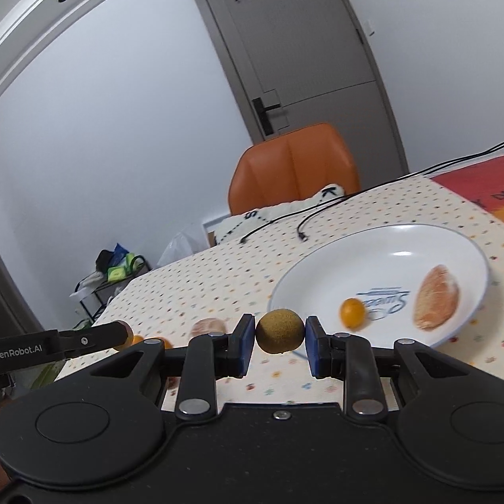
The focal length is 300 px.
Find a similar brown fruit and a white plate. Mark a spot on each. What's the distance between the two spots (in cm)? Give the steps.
Similar brown fruit: at (279, 330), depth ~ 12.7 cm
White plate: at (373, 258), depth ~ 32.7 cm
Difference in the image plane ~ 10.7 cm
Depth difference = 32.7 - 12.7 = 20.0 cm
Distance = sqrt(difference in the image plane**2 + depth difference**2) = sqrt(10.7**2 + 20.0**2) = 22.7 cm
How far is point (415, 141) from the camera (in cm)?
146.1
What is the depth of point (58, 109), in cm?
147.4
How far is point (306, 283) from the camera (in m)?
0.319
